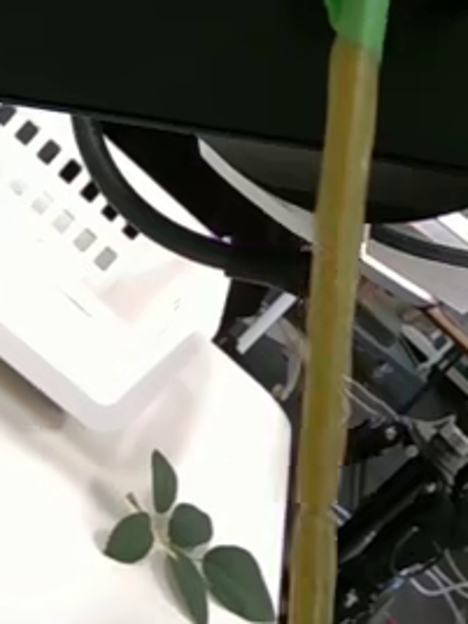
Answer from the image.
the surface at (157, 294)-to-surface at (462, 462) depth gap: 18 cm
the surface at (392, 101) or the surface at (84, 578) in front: the surface at (392, 101)
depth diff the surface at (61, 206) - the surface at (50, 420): 20 cm
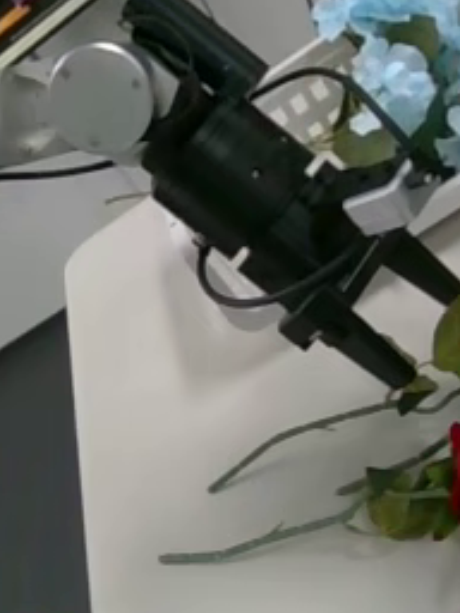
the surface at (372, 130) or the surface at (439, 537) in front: the surface at (439, 537)
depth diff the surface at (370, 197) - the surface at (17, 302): -229 cm
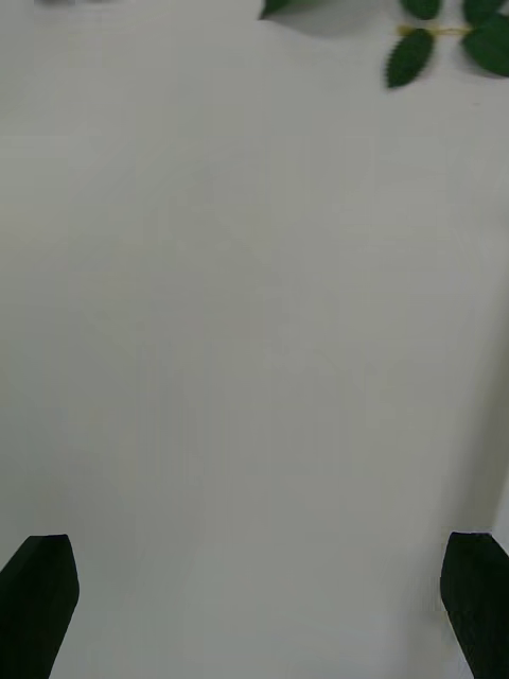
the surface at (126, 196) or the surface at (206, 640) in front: the surface at (206, 640)
